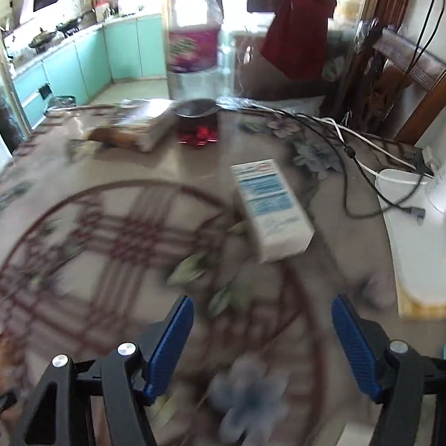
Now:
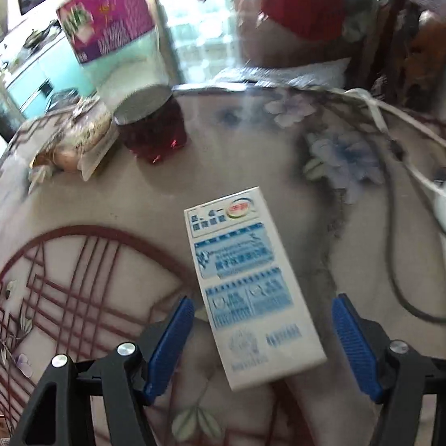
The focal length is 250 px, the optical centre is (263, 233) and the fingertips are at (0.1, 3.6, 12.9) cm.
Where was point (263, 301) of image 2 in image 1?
[279, 205]
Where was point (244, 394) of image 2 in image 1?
[263, 274]
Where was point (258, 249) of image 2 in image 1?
[275, 184]
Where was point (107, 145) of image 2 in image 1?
[163, 131]
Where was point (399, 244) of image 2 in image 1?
[351, 199]
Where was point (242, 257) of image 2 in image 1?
[266, 187]
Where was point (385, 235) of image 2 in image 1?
[342, 195]
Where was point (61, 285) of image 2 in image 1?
[120, 217]
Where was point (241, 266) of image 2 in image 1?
[266, 191]
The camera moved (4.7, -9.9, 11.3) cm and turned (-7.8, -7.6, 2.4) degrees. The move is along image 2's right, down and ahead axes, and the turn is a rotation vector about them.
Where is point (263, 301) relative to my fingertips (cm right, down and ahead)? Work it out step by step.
Match in image 1: (279, 205)
Lens distortion: small
With the camera's turn undone = (279, 205) rotated by (7.8, 7.6, -2.4) degrees = (312, 168)
Parallax in y = 168 − 301 = -133 px
Pixels from centre = 168 − 233 = -65 px
Depth = (focal length × move down − pixels from centre × move ahead) / parallax = (250 × (-9.9) − (-65) × 11.3) / (-133) = (-2475 − (-734.5)) / (-133) = -1740.5 / (-133) = 13.1 cm
Right of the camera = (x − centre x) × depth / focal length = (263 − 263) × 13.1 / 250 = 0.0 cm
Down from the camera = (y − centre y) × depth / focal length = (301 − 233) × 13.1 / 250 = 3.6 cm
Offset = (right, down, depth) − fingertips = (0.0, 3.6, 13.1) − (0.1, 3.6, 12.9) = (-0.1, 0.0, 0.2) cm
Would the fingertips close on that exact spot? yes
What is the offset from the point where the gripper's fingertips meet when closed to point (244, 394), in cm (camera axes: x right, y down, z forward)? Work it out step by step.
Match in image 1: (263, 274)
Lens distortion: too large to triangulate
Depth by eye ≈ 13.8 cm
Right of the camera ≈ -1.3 cm
Down from the camera ≈ 10.5 cm
Offset = (right, down, depth) − fingertips = (-1.3, 10.5, 13.8) − (0.1, 3.6, 12.9) = (-1.4, 6.9, 0.9) cm
Would the fingertips close on that exact spot? no
